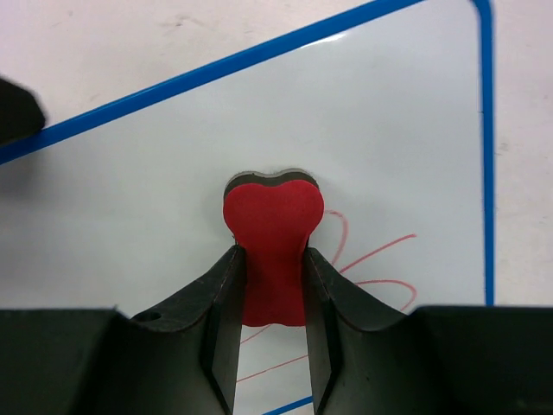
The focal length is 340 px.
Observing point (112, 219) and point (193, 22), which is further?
point (193, 22)

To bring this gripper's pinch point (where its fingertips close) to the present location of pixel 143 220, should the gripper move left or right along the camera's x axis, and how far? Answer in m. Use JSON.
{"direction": "left", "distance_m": 0.049}

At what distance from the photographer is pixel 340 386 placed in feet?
0.216

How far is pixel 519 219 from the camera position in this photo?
9.94 inches

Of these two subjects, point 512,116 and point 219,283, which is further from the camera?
point 512,116

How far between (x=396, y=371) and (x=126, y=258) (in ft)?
0.419

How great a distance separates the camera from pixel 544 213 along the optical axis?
25.2 cm

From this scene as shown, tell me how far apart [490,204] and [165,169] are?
0.239 metres

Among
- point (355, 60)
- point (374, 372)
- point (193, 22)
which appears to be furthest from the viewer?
point (193, 22)

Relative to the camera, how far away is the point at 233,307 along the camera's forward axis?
0.107 m

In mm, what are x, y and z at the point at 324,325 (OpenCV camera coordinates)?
(11, 27, 76)

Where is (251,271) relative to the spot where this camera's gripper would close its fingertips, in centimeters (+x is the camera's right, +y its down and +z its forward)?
(-0.7, 0.8, -0.8)

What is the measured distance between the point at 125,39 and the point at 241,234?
0.240m

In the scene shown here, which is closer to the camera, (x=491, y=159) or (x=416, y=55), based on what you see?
(x=416, y=55)

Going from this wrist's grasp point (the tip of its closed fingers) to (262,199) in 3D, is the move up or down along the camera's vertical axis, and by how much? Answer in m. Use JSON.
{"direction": "up", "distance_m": 0.021}

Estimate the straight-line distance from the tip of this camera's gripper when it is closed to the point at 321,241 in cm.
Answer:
2.8

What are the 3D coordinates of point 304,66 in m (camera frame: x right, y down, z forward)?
(0.011, -0.051, 0.122)

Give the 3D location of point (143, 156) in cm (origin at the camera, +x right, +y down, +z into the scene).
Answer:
(-4.8, -1.8, 12.3)

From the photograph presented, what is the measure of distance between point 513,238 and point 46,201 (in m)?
0.293

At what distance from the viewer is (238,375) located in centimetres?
19.7

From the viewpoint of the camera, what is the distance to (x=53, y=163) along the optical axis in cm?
12.0

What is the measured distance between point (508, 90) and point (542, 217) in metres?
0.102

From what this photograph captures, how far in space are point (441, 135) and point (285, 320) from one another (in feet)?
0.344

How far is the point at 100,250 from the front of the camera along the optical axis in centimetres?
13.9

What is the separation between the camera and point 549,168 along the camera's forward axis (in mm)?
256

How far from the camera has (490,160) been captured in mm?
258

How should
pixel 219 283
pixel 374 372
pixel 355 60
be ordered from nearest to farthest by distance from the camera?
pixel 374 372 < pixel 219 283 < pixel 355 60
